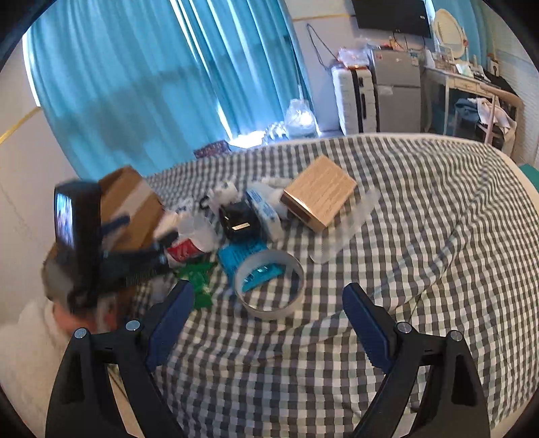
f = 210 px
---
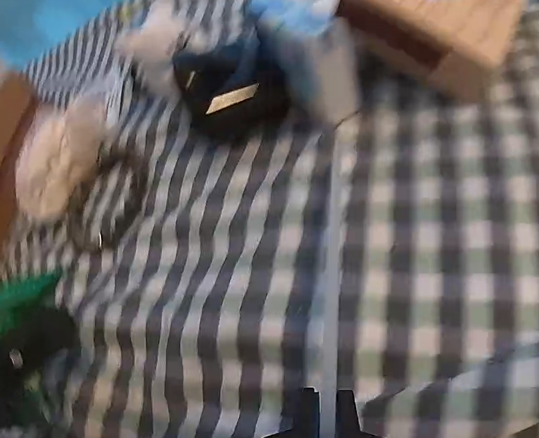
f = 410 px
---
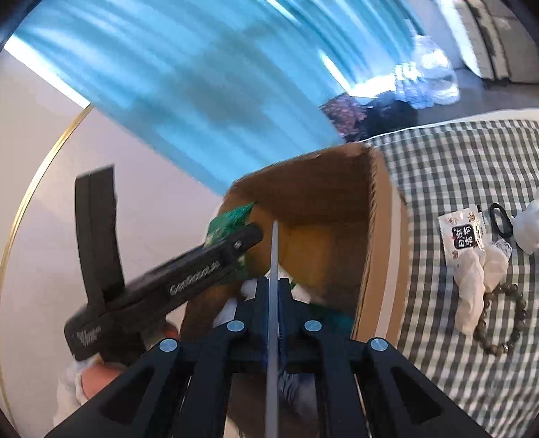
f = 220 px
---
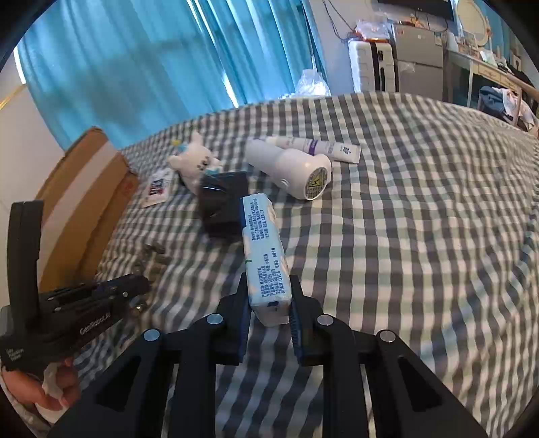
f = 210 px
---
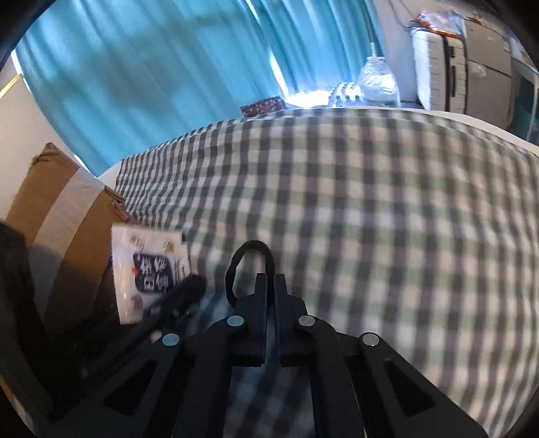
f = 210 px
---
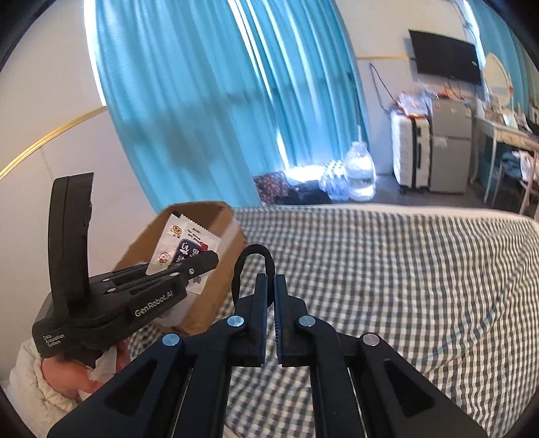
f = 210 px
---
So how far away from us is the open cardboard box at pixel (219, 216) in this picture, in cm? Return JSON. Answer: {"result_cm": 42}
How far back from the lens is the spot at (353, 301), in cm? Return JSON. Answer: {"result_cm": 33}
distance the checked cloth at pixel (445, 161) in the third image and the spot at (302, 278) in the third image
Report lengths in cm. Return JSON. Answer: {"result_cm": 27}
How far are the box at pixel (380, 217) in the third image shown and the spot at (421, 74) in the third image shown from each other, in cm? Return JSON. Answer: {"result_cm": 136}
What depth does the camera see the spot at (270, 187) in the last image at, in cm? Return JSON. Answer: {"result_cm": 175}
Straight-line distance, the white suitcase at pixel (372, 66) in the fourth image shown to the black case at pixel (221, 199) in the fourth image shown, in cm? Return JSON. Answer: {"result_cm": 144}
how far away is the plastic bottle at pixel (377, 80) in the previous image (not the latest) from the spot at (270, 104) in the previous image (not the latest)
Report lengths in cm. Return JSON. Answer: {"result_cm": 73}
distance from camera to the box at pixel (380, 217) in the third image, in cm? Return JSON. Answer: {"result_cm": 14}
